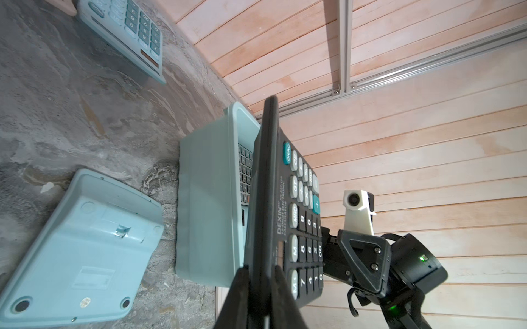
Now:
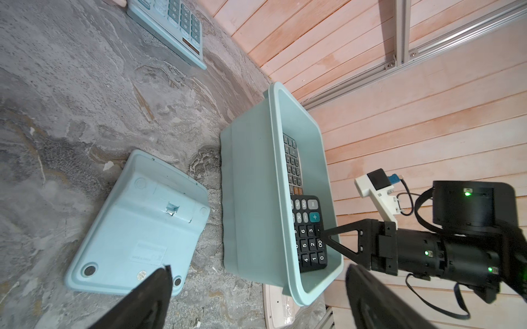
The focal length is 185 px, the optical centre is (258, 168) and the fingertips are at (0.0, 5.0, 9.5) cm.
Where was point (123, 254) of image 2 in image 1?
[63, 283]
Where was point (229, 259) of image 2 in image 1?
[181, 266]
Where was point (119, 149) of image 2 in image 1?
[62, 168]
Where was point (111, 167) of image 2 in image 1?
[50, 189]
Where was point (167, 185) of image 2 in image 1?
[118, 206]
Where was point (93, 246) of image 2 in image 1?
[26, 279]
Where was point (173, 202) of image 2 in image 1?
[124, 224]
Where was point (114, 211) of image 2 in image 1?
[54, 239]
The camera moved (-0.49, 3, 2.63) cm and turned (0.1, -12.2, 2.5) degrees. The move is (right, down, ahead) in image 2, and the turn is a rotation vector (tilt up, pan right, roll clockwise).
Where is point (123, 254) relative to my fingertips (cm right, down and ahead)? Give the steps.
Match in image 1: (63, 283)
Lens distortion: small, but non-square pixels can throw off triangulation
Depth by eye ≈ 18.6 cm
Right of the camera ≈ -13.7 cm
Down from the camera ≈ 8.1 cm
Offset = (right, down, depth) - fingertips = (-13.7, 8.1, 18.6) - (0.0, 5.0, 9.5) = (-13.7, 3.1, 9.1) cm
Is that point where the fingertips would close? no
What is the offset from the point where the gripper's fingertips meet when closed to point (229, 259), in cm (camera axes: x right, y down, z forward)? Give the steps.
Match in image 1: (181, 266)
Lens distortion: small, but non-square pixels can throw off triangulation
Depth by eye ≈ 28.5 cm
Right of the camera ≈ -4.6 cm
Down from the camera ≈ 13.2 cm
Offset = (right, down, depth) - fingertips = (-4.6, 13.2, 28.5) - (0.0, 5.0, 9.5) = (-4.6, 8.2, 19.0) cm
Is that point where the fingertips would close? no
